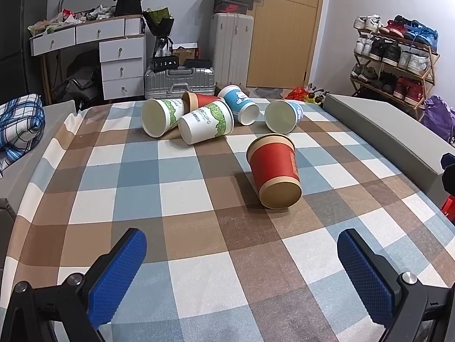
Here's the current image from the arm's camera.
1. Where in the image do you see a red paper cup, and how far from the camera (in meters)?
(274, 169), 0.271 m
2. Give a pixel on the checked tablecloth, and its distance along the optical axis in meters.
(168, 210), 0.265 m
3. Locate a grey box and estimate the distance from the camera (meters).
(388, 133), 0.456 m
